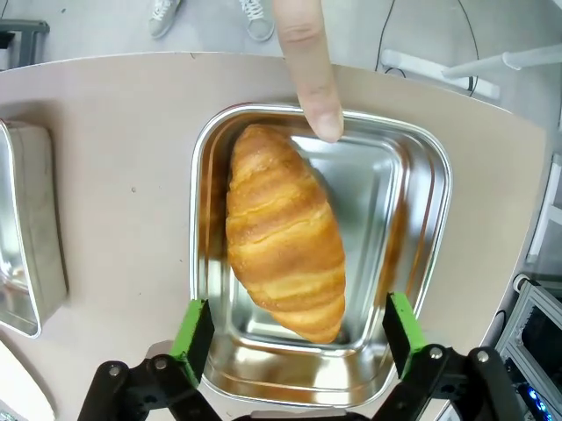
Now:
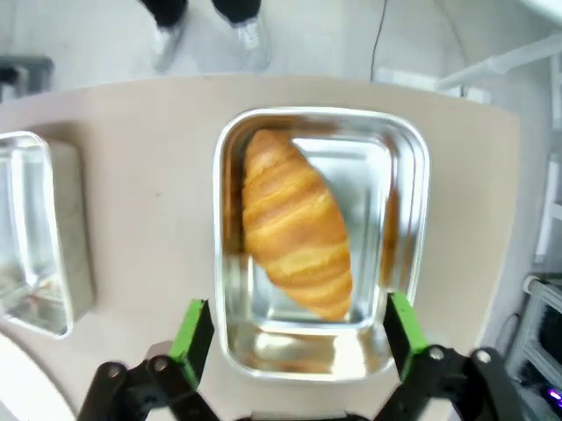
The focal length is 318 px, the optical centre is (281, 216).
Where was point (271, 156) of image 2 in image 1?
[262, 159]
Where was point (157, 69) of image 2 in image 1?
[155, 36]
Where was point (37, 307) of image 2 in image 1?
[12, 298]
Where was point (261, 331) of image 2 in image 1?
[241, 345]
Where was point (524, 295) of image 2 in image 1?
[513, 293]
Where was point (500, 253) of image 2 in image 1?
[507, 277]
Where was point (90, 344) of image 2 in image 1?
[64, 337]
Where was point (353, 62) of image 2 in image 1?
[360, 42]
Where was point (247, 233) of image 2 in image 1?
[229, 246]
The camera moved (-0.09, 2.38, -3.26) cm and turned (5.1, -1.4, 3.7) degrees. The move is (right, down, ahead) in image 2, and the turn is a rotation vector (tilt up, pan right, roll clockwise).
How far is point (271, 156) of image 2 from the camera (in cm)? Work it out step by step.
In image 1: (262, 159)
Lens distortion: small
Corrected for the turn = (262, 159) rotated by (-5.1, 1.4, -3.7) degrees = (267, 189)
Parallax in y = 189 - 156 = 33 px
Pixels from centre = 189 - 216 = -27 px
Depth = (focal length * move down - pixels from centre * move ahead) / parallax = (318 * 2.38 - (-27) * (-3.26)) / 33 = (756.84 - 88.02) / 33 = 668.82 / 33 = 20.3 cm
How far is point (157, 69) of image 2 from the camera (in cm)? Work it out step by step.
In image 1: (155, 36)
Lens distortion: too large to triangulate
Estimated depth ~ 103.5 cm
